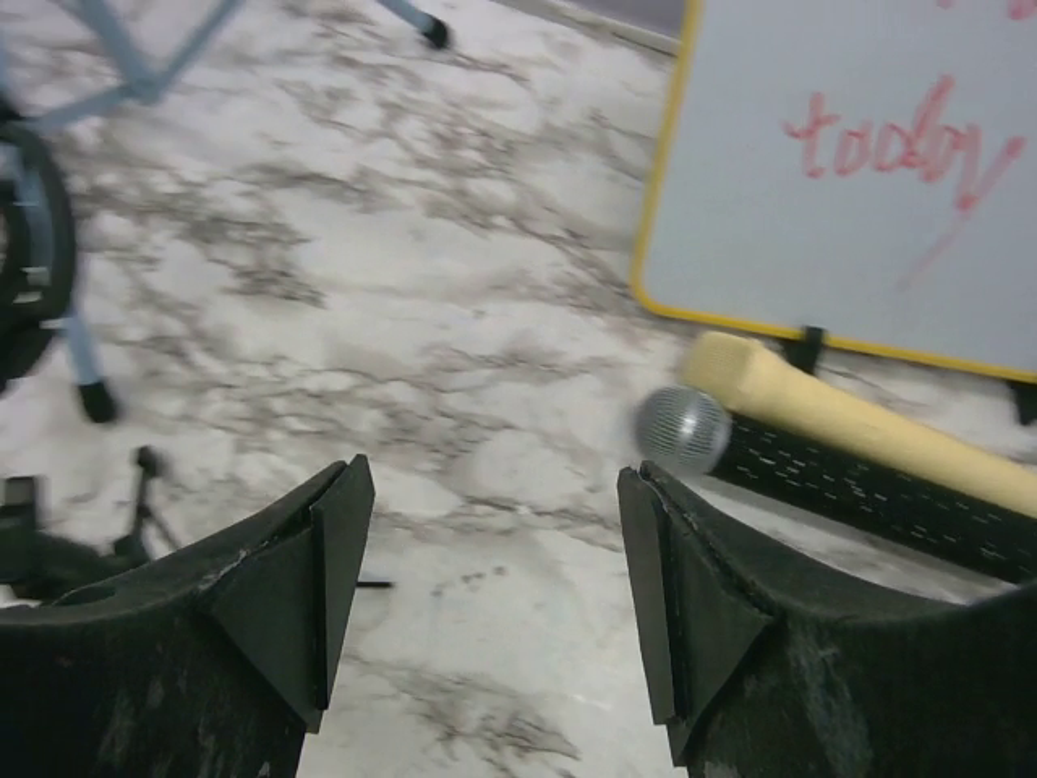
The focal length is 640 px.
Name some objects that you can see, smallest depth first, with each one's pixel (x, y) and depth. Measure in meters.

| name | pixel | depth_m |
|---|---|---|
| black round object | [39, 268] | 0.166 |
| black microphone | [682, 430] | 0.342 |
| whiteboard with yellow frame | [861, 172] | 0.345 |
| beige cylindrical object | [747, 378] | 0.357 |
| black plastic clip | [802, 352] | 0.386 |
| blue metal stand | [143, 83] | 0.424 |

